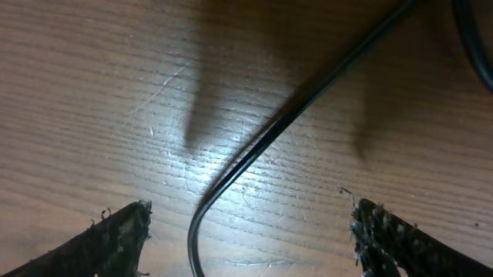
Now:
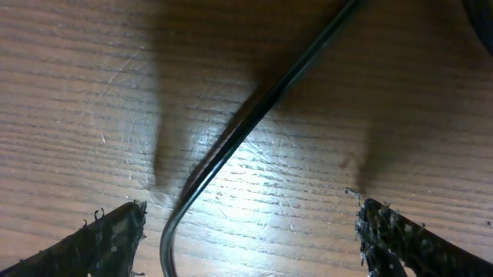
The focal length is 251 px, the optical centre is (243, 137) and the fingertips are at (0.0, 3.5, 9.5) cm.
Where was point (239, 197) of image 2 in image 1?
[262, 188]
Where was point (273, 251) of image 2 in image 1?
[286, 239]
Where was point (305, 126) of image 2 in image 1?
[325, 131]
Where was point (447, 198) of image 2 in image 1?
[441, 201]
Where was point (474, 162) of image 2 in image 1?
[467, 171]
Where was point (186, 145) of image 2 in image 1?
[222, 141]
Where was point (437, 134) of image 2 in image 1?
[435, 144]
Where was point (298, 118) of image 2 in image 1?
[320, 124]
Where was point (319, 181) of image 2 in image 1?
[333, 179]
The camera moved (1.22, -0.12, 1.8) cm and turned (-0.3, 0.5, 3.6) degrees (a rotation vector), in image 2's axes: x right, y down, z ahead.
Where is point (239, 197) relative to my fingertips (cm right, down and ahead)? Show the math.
In image 1: (262, 188)
Lens distortion: small
Corrected for the turn = (262, 188) rotated by (0.3, -0.5, -3.6) degrees = (263, 185)
Parallax in x = 263 - 239 = 24 px
Pixels from centre = 263 - 243 = 20 px
Depth = (focal length * move right - pixels from centre * move ahead) / parallax = (251 * 1.22 - 20 * 1.8) / 24 = (306.22 - 36) / 24 = 270.22 / 24 = 11.3 cm
Right of the camera = (x - centre x) * depth / focal length = (239 - 243) * 11.3 / 251 = -0.2 cm
Down from the camera = (y - centre y) * depth / focal length = (197 - 137) * 11.3 / 251 = 2.7 cm
Offset = (right, down, depth) - fingertips = (-0.2, 2.7, 11.3) - (0.0, 3.5, 9.5) = (-0.2, -0.8, 1.8) cm
Between the fingers? no
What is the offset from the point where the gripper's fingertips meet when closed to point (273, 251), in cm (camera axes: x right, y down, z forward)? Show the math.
In image 1: (286, 239)
Lens distortion: small
Corrected for the turn = (286, 239) rotated by (0.3, -0.5, -3.6) degrees = (290, 234)
Parallax in x = 290 - 273 = 17 px
Pixels from centre = 290 - 243 = 47 px
Depth = (focal length * move right - pixels from centre * move ahead) / parallax = (251 * 1.22 - 47 * 1.8) / 17 = (306.22 - 84.6) / 17 = 221.62 / 17 = 13.0 cm
Right of the camera = (x - centre x) * depth / focal length = (273 - 243) * 13.0 / 251 = 1.6 cm
Down from the camera = (y - centre y) * depth / focal length = (251 - 137) * 13.0 / 251 = 5.9 cm
Offset = (right, down, depth) - fingertips = (1.6, 5.9, 13.0) - (0.0, 3.5, 9.5) = (1.6, 2.4, 3.5) cm
Between the fingers? no
